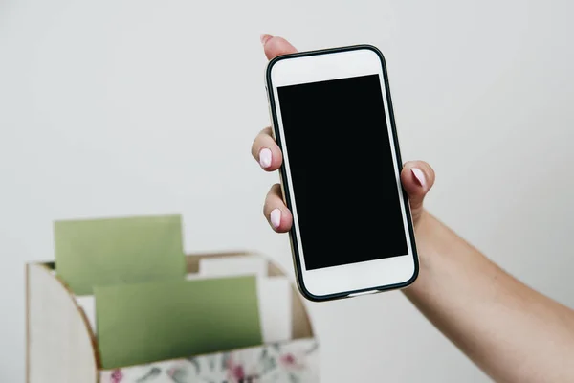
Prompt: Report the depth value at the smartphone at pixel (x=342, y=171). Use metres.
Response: 0.522

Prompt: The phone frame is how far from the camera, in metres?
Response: 0.513

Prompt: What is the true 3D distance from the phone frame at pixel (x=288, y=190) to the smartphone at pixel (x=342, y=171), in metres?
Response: 0.035

